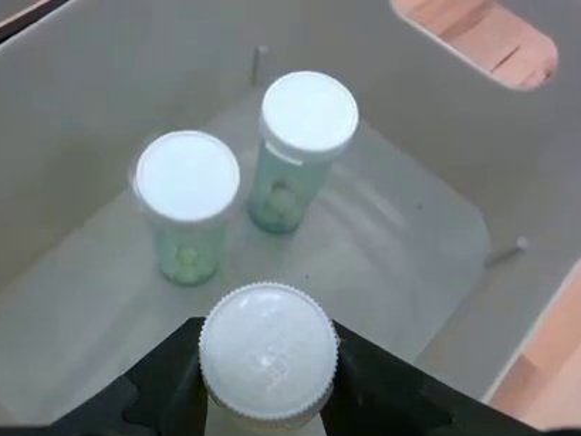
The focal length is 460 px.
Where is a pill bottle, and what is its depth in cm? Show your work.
Pixel: (266, 354)
Edge pixels: (265, 424), (271, 283)
Span in pixels = √((271 − 265)² + (424 − 283)²) = 141 px
Real span ≈ 2.7 cm
Depth = focal length × real span ÷ span in pixels = 460 × 2.7 ÷ 141 = 8.8 cm
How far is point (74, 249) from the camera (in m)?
0.18
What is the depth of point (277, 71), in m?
0.21
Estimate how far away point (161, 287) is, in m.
0.17
